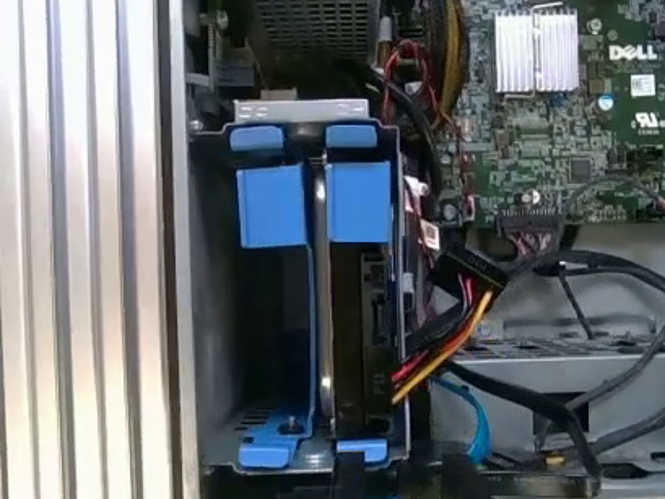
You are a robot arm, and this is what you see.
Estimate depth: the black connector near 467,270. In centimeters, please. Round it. 21 centimeters
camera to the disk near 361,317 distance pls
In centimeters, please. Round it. 22 centimeters
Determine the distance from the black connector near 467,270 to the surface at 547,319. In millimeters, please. 172 millimeters
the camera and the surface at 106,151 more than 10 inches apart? yes
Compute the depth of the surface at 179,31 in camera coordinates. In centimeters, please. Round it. 21 centimeters
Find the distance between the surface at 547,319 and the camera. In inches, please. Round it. 14 inches
